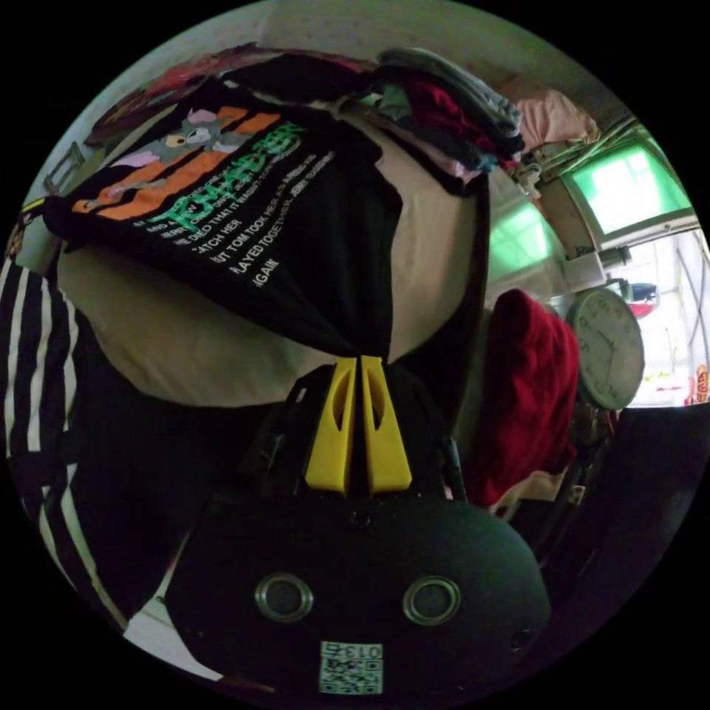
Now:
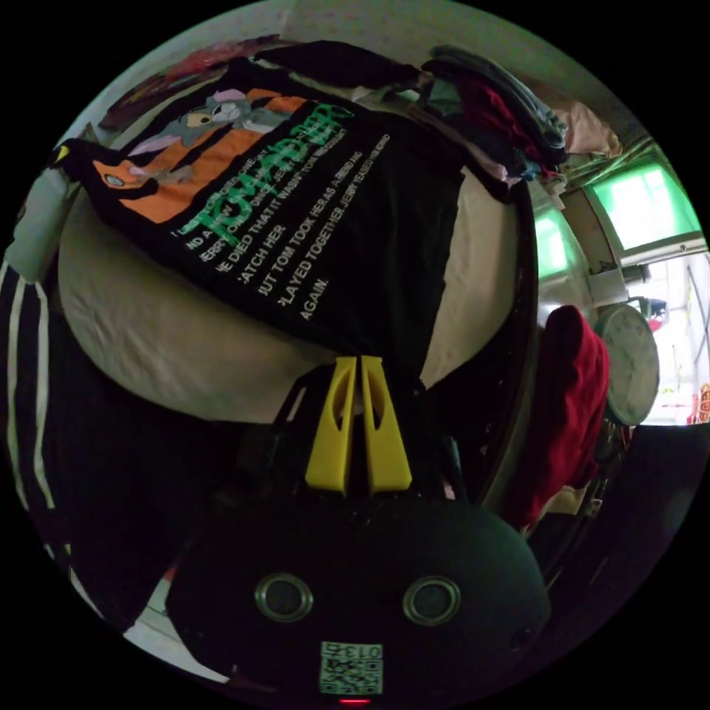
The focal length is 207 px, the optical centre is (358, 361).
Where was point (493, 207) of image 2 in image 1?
[447, 203]
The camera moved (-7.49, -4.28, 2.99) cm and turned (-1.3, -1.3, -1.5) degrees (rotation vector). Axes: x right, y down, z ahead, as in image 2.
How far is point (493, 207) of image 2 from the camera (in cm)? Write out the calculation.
Same point in image 1: (447, 203)
Lens distortion: too large to triangulate
Depth ≈ 34.3 cm
